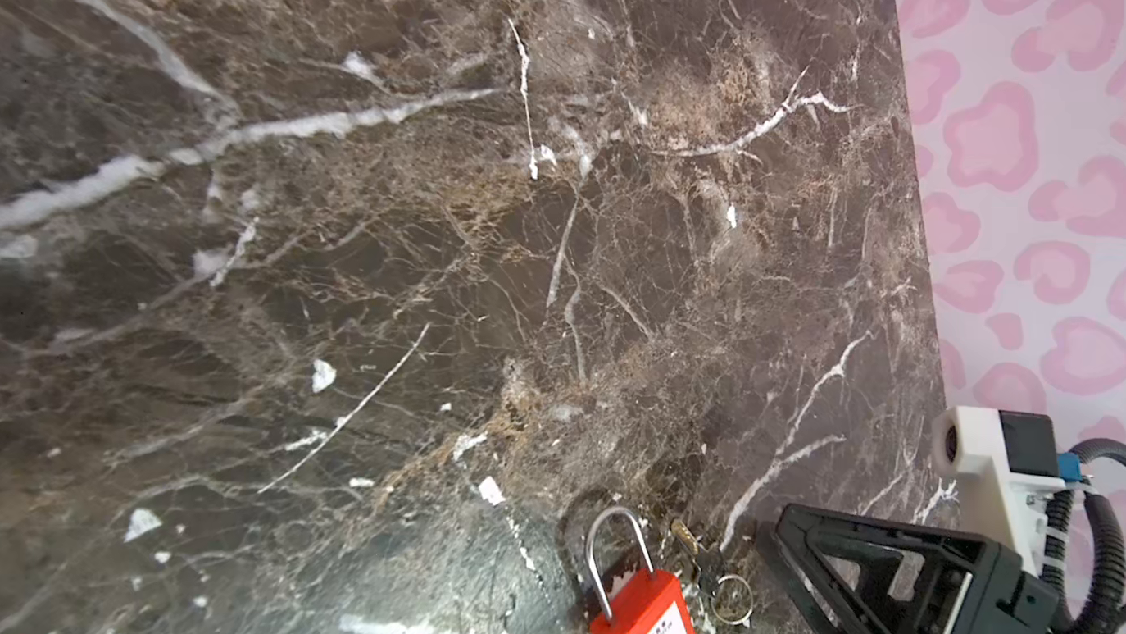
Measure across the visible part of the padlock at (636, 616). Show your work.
Real size ≈ 4.2 cm
Endpoints: (591, 631), (684, 601)
Apparent size = sqrt((684 - 591)^2 + (631 - 601)^2) = 98 px
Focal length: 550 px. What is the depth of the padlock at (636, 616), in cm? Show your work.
Distance from the camera = focal length * real size / apparent size = 550 * 4.2 / 98 = 23.6 cm
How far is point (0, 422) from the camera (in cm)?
12.0
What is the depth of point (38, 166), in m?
0.125
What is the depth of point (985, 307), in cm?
56.9
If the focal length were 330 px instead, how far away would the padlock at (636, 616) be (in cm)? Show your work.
Distance from the camera = focal length * real size / apparent size = 330 * 4.2 / 98 = 14.1 cm
